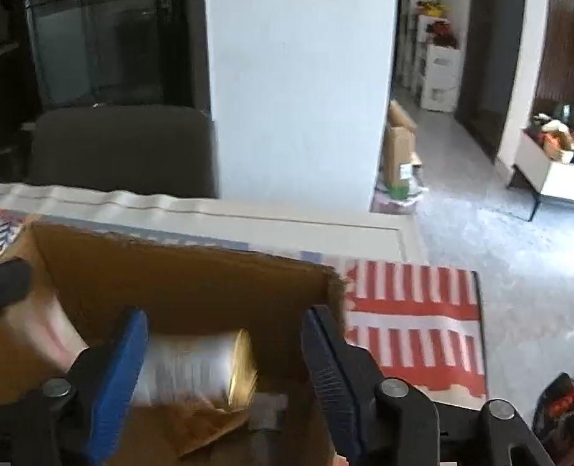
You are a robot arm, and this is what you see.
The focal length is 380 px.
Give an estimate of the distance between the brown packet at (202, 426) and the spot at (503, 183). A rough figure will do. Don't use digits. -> Two hundred forty-six centimetres.
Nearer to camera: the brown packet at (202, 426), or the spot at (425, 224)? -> The brown packet at (202, 426).
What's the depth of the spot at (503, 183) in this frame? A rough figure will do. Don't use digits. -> Two hundred eighteen centimetres.
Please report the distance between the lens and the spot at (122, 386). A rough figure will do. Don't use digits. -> Nine centimetres.
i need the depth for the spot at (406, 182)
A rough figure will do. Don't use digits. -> One hundred forty-one centimetres.
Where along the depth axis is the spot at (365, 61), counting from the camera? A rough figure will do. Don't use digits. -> One hundred eleven centimetres.
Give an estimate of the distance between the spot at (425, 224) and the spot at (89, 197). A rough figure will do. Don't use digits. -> One hundred sixty-one centimetres.
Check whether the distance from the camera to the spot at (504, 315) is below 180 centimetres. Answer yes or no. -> Yes.
